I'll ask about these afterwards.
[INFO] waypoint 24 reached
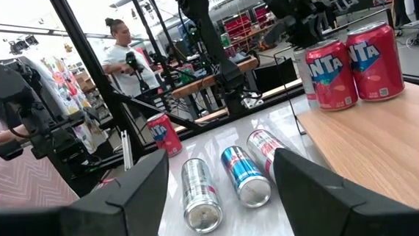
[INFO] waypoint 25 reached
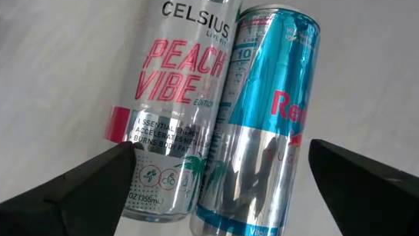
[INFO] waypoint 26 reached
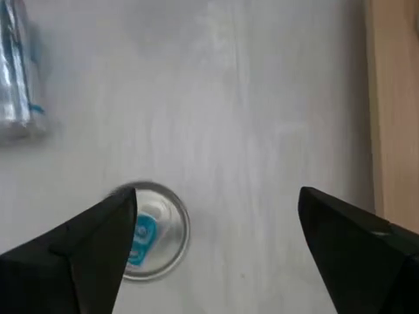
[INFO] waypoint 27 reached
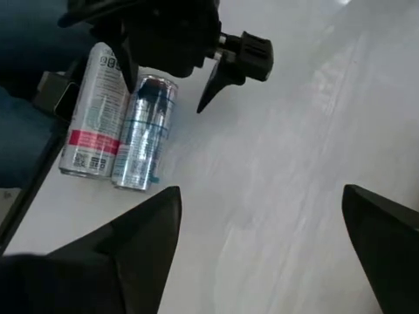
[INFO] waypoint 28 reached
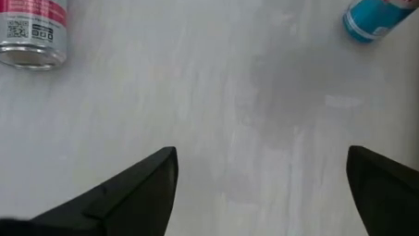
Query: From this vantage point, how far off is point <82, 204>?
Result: about 0.07 metres
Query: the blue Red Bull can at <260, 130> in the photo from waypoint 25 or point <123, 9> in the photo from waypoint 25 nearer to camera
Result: the blue Red Bull can at <260, 130> in the photo from waypoint 25
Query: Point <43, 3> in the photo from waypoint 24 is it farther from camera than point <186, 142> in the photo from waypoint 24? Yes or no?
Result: yes
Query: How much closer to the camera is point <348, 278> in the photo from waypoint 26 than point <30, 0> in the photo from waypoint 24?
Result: 2.97 metres
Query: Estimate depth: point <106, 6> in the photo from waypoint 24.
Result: about 3.68 metres
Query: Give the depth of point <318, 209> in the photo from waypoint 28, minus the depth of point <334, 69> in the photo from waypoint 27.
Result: -0.10 metres
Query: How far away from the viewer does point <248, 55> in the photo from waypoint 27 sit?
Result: about 0.25 metres
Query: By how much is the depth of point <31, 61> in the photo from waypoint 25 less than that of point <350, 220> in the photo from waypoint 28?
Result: 0.14 metres
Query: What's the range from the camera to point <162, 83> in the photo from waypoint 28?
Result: about 0.31 metres
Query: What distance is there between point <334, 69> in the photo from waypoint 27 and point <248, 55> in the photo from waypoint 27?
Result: about 0.21 metres
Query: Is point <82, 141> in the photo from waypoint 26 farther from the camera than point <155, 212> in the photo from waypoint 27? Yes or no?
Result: yes
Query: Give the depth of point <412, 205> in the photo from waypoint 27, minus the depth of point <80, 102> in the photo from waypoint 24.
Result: -3.09 metres
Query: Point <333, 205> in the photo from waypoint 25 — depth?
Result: about 0.09 metres
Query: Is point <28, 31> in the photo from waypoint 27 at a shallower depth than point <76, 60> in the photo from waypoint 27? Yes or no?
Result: no
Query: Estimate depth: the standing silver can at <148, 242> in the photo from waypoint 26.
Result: about 0.14 metres
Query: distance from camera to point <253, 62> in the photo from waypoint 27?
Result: about 0.25 metres
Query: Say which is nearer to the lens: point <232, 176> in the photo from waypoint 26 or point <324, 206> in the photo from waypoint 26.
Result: point <324, 206> in the photo from waypoint 26
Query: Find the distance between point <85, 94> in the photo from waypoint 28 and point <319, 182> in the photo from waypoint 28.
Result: about 0.25 metres
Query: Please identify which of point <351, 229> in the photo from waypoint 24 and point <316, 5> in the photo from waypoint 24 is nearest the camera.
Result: point <351, 229> in the photo from waypoint 24
